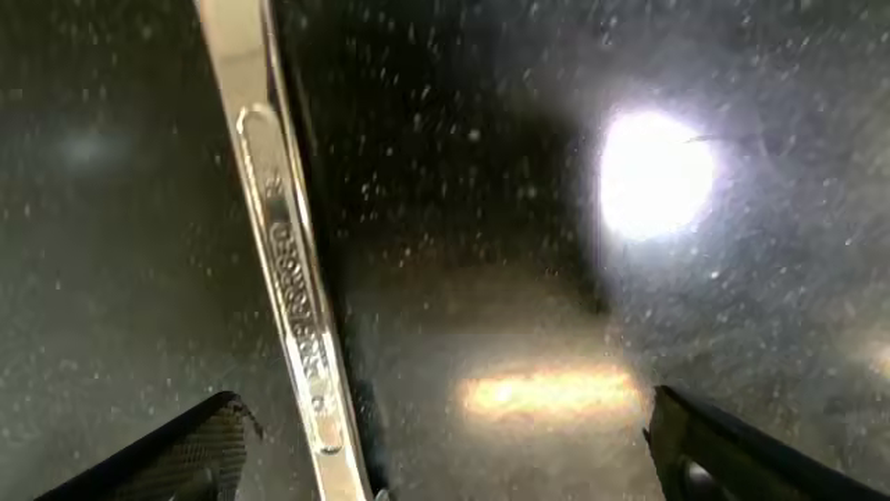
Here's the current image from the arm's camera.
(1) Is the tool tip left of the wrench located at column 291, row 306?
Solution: no
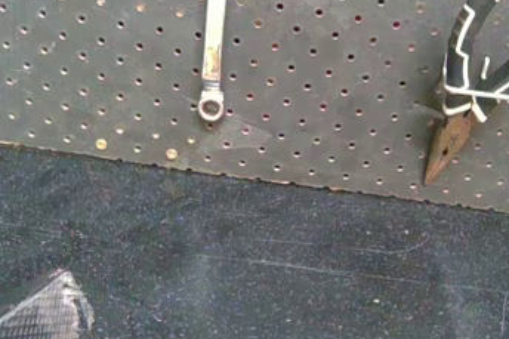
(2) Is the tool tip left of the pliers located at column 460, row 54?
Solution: yes
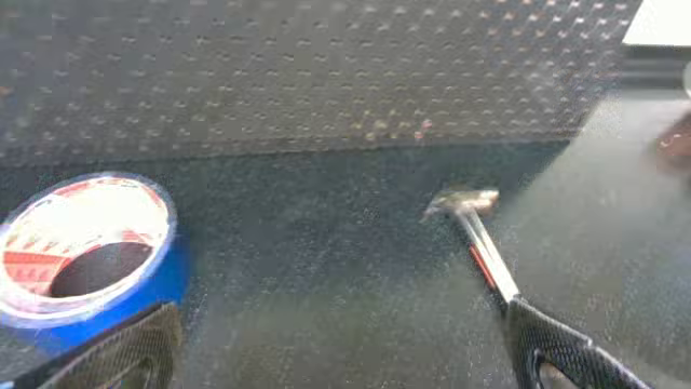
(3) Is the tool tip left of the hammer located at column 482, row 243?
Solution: yes
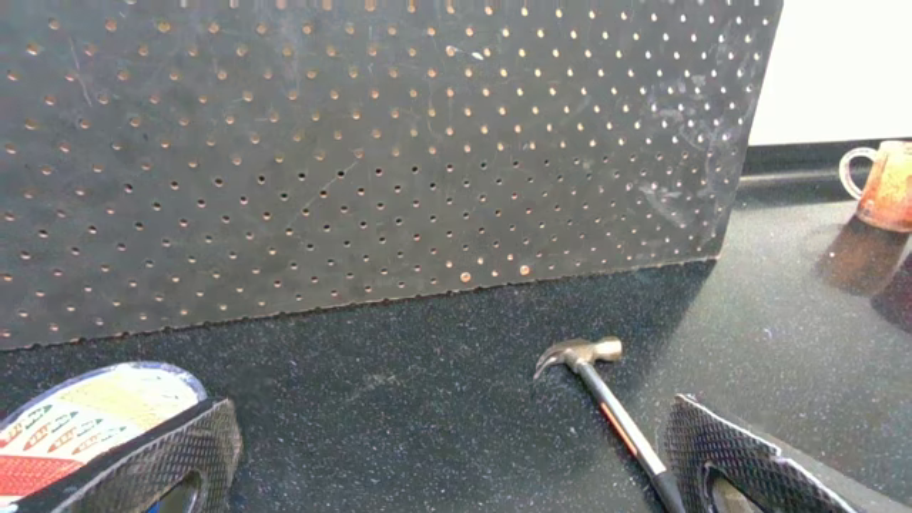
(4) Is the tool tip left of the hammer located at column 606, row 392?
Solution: yes
